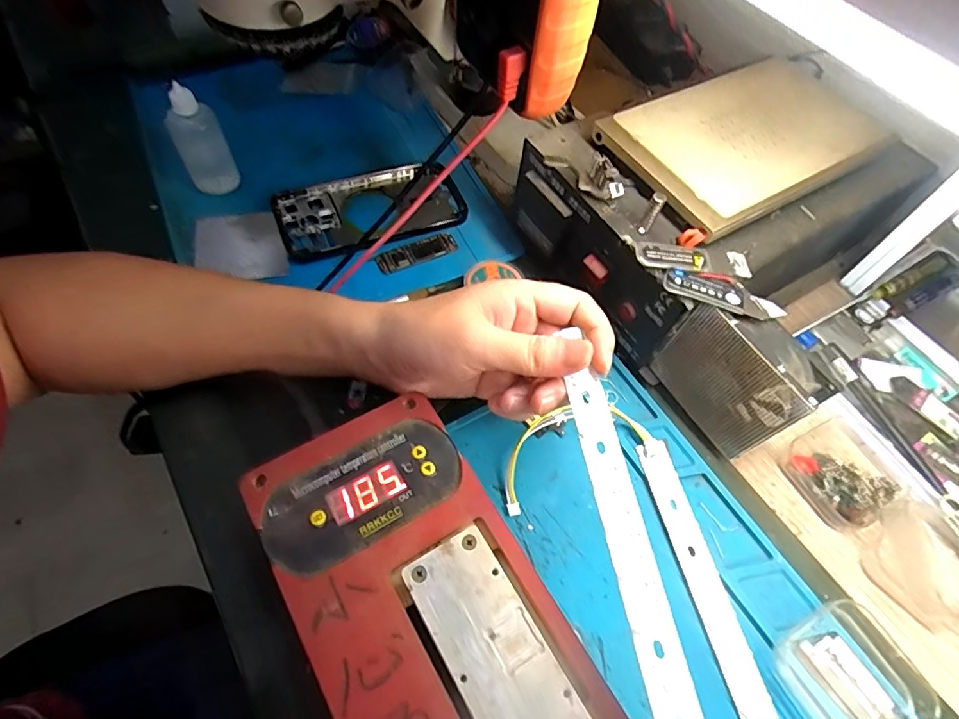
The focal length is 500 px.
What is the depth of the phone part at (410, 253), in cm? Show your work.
Edges: (377, 265), (454, 239)
Real span ≈ 6.4 cm
Span in pixels = sqrt((454 - 377)^2 + (265 - 239)^2) = 81 px
Depth = focal length * real span / span in pixels = 500 * 6.4 / 81 = 39.5 cm
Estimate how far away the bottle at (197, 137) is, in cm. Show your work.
Edges: (172, 80), (227, 193)
Real span ≈ 9.7 cm
Span in pixels = sqrt((227 - 172)^2 + (193 - 80)^2) = 126 px
Depth = focal length * real span / span in pixels = 500 * 9.7 / 126 = 38.5 cm
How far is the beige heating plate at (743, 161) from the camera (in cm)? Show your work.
Edges: (593, 130), (894, 138)
Real span ≈ 20.7 cm
Span in pixels = sqrt((894 - 593)^2 + (138 - 130)^2) = 301 px
Depth = focal length * real span / span in pixels = 500 * 20.7 / 301 = 34.4 cm
